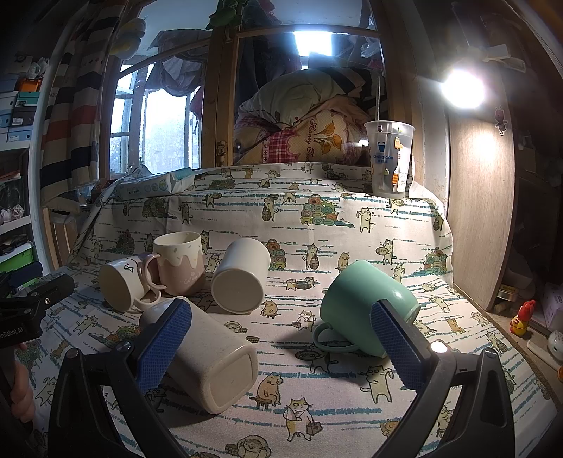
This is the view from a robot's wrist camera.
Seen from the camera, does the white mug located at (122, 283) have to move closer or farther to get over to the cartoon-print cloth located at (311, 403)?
closer

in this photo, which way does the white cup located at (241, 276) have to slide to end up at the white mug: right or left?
left

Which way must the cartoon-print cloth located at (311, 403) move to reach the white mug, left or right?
left

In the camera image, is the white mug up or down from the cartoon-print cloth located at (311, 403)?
up

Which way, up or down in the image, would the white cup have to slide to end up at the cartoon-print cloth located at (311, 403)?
down

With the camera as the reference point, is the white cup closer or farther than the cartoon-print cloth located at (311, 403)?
farther

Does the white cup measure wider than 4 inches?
no

